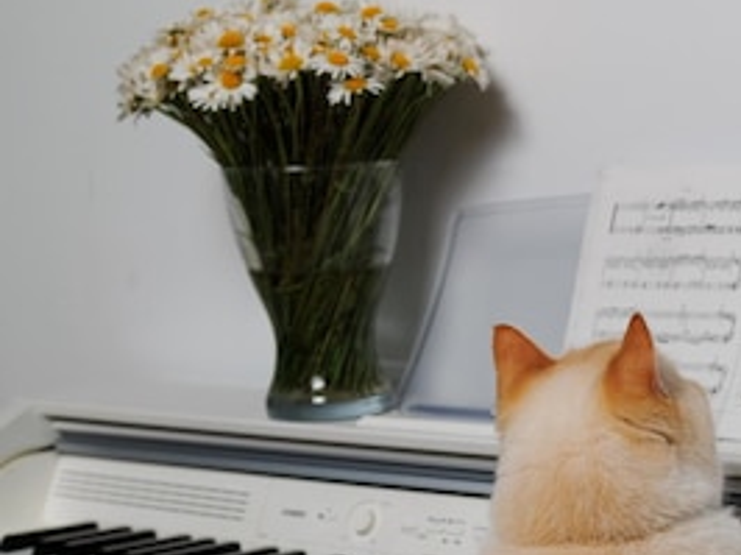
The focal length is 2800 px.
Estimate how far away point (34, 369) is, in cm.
265.7
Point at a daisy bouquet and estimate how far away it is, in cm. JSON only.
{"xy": [307, 163], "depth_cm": 207.5}
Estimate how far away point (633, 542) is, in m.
1.609
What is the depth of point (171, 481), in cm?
213.6
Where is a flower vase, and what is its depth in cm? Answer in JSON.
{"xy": [318, 277], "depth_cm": 209.9}
